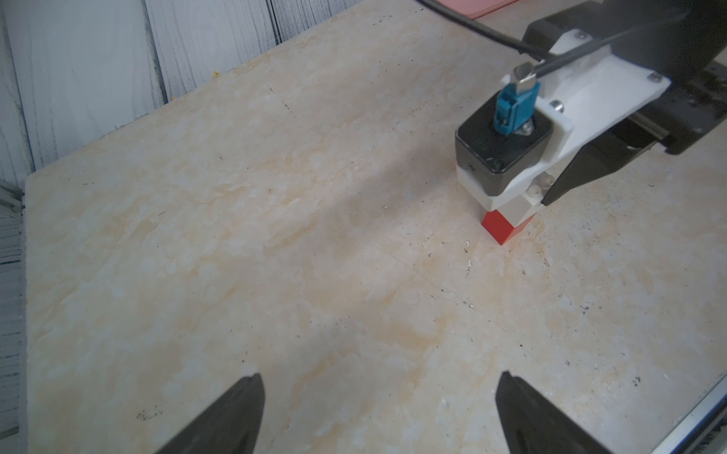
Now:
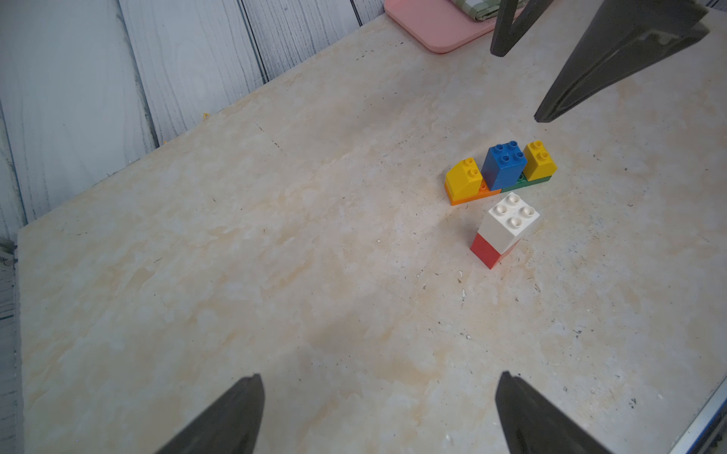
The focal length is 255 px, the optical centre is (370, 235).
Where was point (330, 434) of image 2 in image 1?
[326, 389]
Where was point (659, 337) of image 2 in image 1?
[670, 318]
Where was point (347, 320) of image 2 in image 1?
[349, 282]
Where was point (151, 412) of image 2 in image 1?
[150, 356]
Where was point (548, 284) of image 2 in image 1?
[557, 259]
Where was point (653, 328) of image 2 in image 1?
[664, 310]
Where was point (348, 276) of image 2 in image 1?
[352, 239]
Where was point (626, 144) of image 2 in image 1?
hidden
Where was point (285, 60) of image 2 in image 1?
[299, 21]
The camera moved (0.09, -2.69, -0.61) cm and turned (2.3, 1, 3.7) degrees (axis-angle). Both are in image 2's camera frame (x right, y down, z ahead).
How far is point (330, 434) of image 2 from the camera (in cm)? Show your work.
In image 1: (326, 389)
Lens distortion: small, but non-square pixels can throw off triangulation
Depth by eye ~ 23.3 cm
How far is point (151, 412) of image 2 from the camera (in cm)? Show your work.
In image 1: (150, 356)
Lens distortion: small, but non-square pixels can throw off triangulation
Depth by eye ~ 25.7 cm
